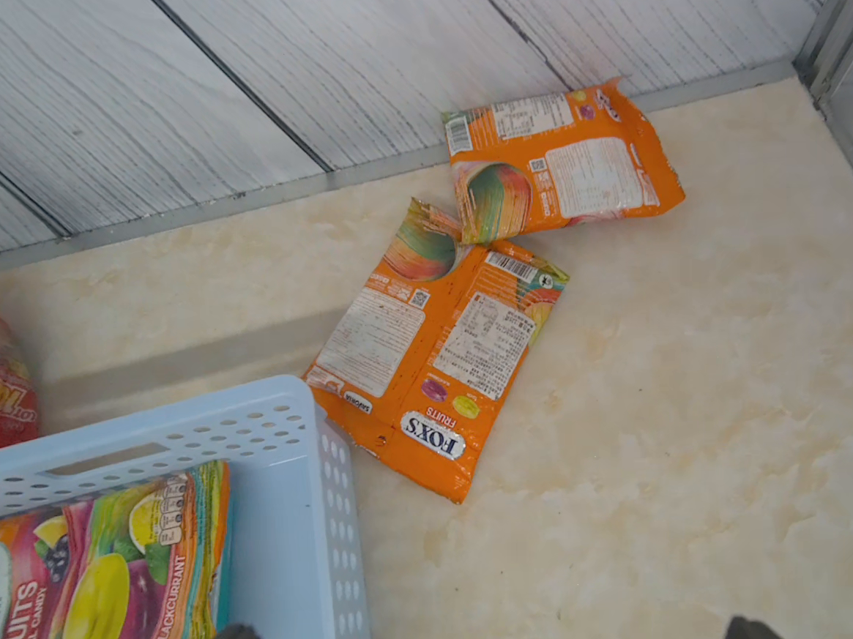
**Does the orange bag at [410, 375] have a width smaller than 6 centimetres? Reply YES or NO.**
NO

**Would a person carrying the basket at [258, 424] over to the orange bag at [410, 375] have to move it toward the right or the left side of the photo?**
right

